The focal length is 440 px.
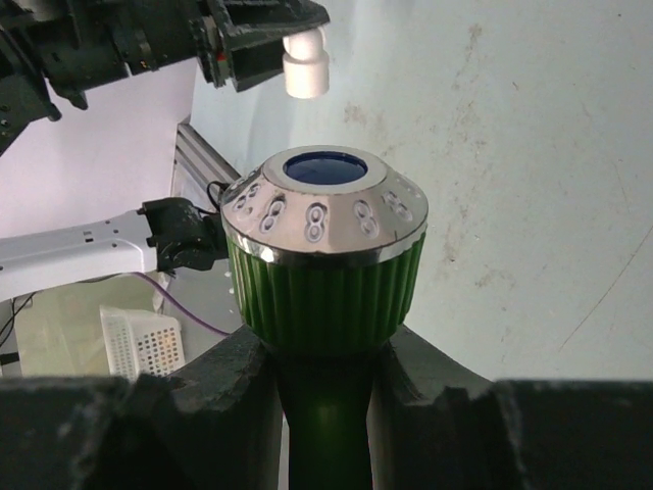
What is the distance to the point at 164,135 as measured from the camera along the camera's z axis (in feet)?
2.656

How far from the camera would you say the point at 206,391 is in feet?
0.232

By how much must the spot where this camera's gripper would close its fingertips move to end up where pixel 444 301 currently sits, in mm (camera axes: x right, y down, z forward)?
(104, 31, 235)

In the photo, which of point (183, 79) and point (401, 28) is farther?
point (183, 79)

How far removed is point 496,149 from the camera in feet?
1.083

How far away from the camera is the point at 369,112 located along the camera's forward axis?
42.9 centimetres

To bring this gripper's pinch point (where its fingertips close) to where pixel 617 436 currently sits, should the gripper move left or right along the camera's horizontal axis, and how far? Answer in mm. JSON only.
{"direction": "right", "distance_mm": 22}

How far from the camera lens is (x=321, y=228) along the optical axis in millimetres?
70

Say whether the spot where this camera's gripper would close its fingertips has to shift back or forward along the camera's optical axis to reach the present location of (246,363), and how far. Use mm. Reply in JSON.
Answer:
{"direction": "back", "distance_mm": 64}

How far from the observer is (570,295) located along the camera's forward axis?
300 millimetres

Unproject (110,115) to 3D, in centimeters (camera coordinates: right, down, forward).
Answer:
(-36.4, -21.8, 73.5)

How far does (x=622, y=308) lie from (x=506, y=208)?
0.101 metres

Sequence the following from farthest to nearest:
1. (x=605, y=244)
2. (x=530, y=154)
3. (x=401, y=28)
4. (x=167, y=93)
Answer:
(x=167, y=93) > (x=401, y=28) > (x=530, y=154) > (x=605, y=244)

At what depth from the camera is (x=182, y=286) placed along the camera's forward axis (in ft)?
2.913

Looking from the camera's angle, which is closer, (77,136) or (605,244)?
(605,244)

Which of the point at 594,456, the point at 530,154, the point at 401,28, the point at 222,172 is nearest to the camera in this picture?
the point at 594,456

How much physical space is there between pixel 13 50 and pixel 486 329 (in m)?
0.393

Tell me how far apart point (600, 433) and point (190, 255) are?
54.2 centimetres

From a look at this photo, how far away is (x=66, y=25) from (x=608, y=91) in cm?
35.6

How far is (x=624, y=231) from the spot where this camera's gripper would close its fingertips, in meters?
0.223

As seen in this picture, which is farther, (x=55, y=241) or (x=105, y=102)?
(x=105, y=102)

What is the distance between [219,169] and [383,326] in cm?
64.7

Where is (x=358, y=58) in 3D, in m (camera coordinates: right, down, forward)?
(0.031, -0.184, 0.432)

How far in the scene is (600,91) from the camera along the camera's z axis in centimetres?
27.1

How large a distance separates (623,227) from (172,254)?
0.451 m

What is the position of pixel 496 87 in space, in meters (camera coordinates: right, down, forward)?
(0.126, -0.117, 0.324)

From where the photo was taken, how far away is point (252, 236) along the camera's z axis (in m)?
0.073
